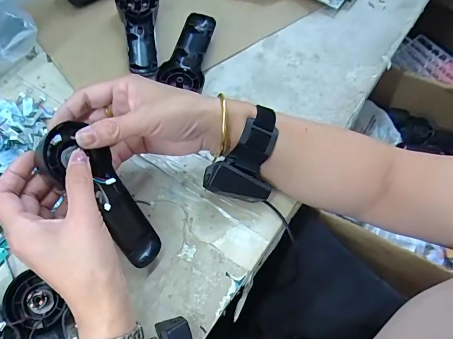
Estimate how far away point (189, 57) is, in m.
0.449
